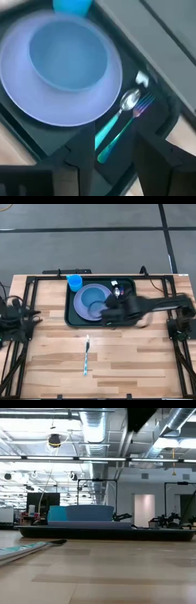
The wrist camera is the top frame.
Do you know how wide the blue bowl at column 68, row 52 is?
0.144 m
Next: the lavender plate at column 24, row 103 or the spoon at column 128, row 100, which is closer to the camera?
the lavender plate
